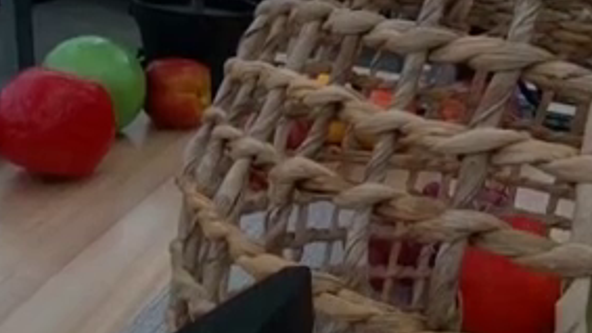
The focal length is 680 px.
The point at (x=582, y=13) is at a depth of 0.163m.
The point at (x=80, y=63) appears at a camera distance of 0.589m.
The z-distance from the camera to the point at (x=139, y=327) is 0.387m.
The point at (x=358, y=28) appears at a camera distance of 0.180m.
Weighing the point at (x=7, y=277) against the point at (x=21, y=206) for camera distance, the nearer is the point at (x=7, y=277).
The point at (x=34, y=105) appears at a camera distance of 0.524m.
The distance of the point at (x=80, y=63) from the point at (x=7, y=277) is about 0.216m.
